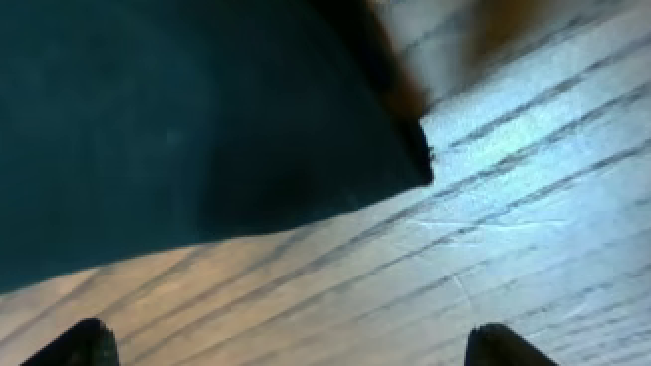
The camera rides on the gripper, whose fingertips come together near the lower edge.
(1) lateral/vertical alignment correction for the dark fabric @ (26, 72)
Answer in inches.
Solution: About 2.1 in to the left and 1.0 in up.
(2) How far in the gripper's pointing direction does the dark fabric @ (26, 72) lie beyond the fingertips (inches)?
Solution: Around 2.0 in forward.
